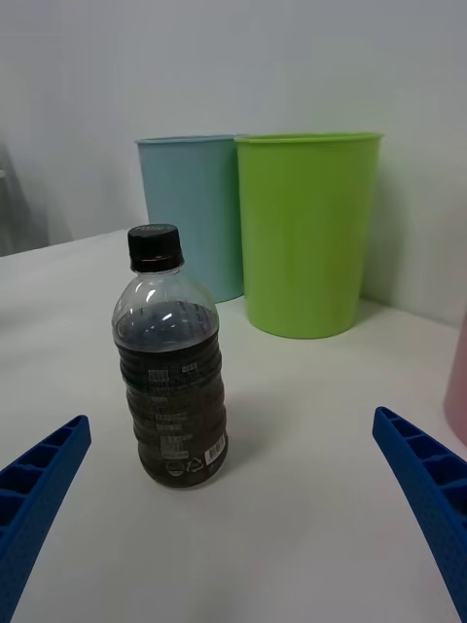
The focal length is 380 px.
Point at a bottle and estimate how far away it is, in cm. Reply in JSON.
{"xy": [165, 338], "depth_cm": 22.3}
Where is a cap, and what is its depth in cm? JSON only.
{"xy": [146, 247], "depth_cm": 21.5}
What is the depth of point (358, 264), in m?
0.448
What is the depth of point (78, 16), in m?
0.860
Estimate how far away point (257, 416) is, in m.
0.346
